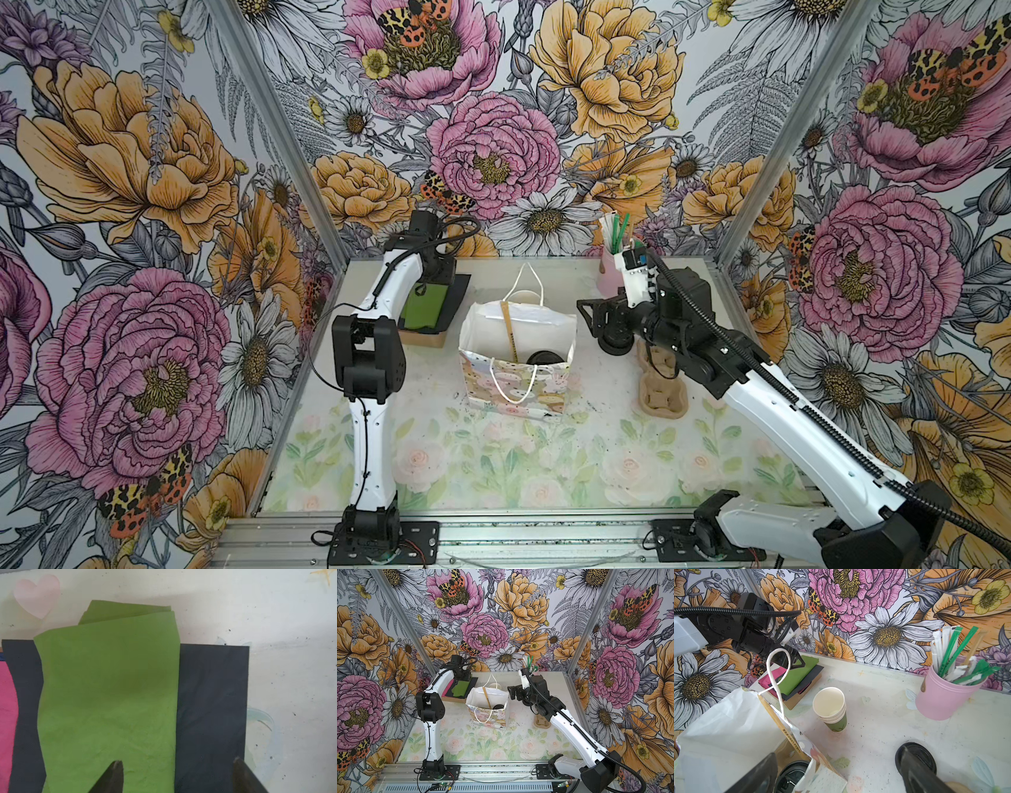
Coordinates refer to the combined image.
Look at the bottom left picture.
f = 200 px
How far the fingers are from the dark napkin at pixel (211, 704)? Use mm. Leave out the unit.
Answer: 65
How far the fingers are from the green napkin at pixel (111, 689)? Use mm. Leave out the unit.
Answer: 87
